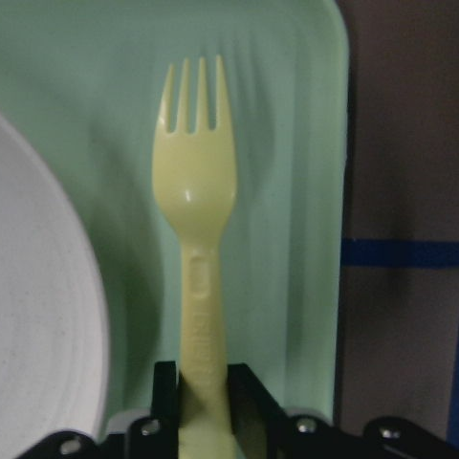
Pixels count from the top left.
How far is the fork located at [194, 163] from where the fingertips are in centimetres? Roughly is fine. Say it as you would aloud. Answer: eight centimetres
